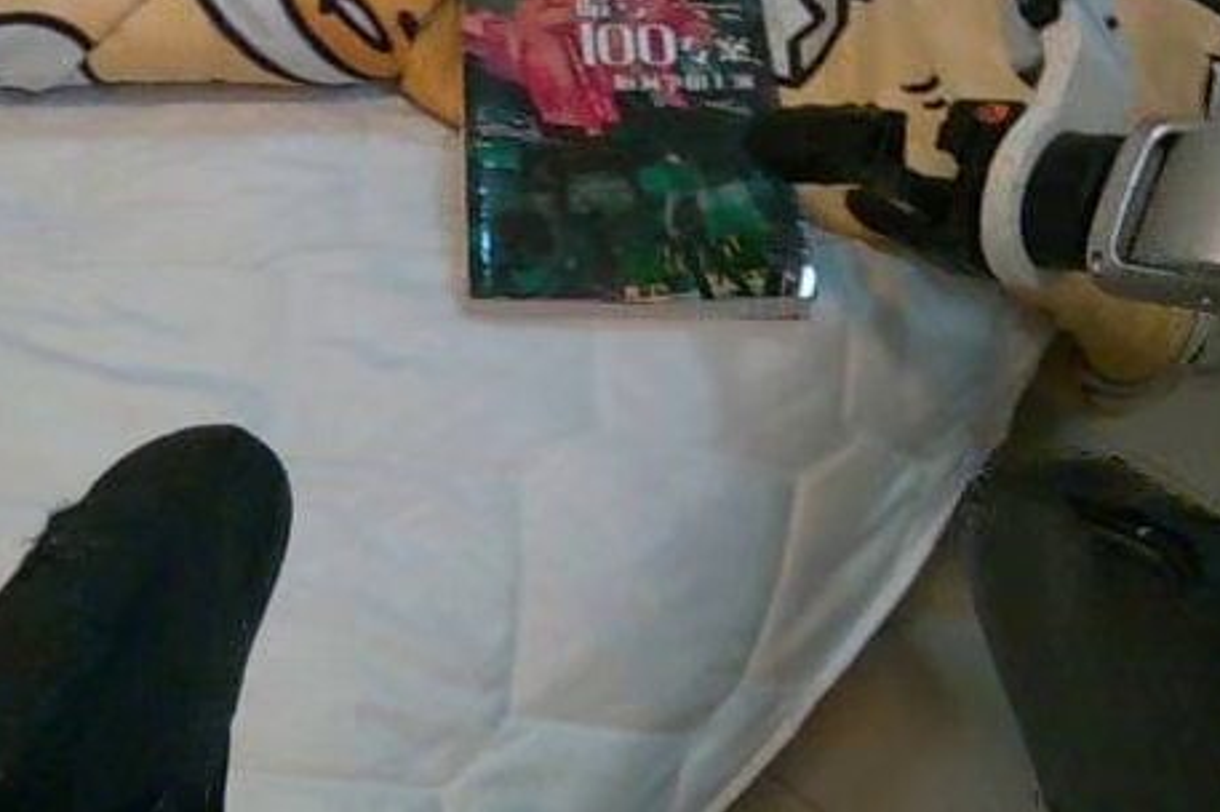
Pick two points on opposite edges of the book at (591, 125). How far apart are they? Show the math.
Actual size ≈ 12.1 cm
Opposite edges: (464, 129), (747, 122)
Apparent size = √((747 − 464)² + (129 − 122)²) = 283 px
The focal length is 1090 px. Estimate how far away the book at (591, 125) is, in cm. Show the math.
Distance from the camera = focal length × actual size ÷ apparent size = 1090 × 12.1 ÷ 283 = 46.6 cm
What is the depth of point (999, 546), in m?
0.10
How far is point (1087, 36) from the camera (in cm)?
35.8
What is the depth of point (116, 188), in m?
0.45
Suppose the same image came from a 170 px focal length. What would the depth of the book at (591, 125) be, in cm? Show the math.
Distance from the camera = focal length × actual size ÷ apparent size = 170 × 12.1 ÷ 283 = 7.3 cm
